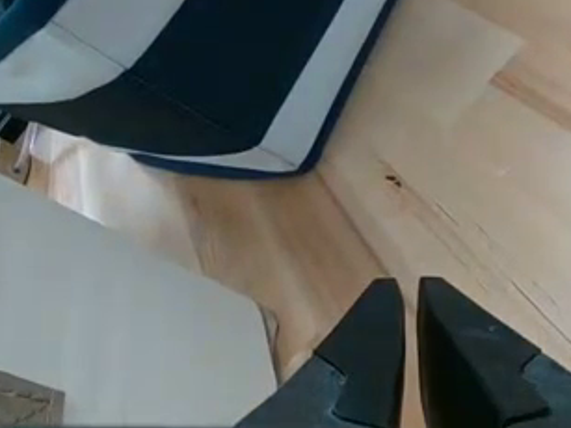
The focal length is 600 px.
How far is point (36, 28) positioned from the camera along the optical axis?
23.0 cm

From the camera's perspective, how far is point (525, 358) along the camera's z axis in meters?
0.070

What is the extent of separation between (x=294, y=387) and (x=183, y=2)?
8.71 inches

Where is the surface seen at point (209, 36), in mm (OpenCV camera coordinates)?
(-33, -78, 266)

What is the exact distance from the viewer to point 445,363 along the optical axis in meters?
0.078

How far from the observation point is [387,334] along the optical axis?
3.12 inches

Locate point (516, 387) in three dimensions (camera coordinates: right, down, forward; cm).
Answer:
(2.5, 1.9, 6.3)

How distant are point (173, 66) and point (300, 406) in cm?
22.0

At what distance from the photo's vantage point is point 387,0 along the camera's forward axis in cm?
30.9

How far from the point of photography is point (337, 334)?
0.080 m

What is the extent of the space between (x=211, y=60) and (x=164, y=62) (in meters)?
0.022

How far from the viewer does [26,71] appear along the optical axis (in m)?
0.259

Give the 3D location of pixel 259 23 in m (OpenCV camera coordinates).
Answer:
(-0.011, -0.087, 0.277)

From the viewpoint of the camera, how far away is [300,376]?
69 millimetres

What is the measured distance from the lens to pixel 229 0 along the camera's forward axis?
0.873ft

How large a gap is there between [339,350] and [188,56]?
21.1cm
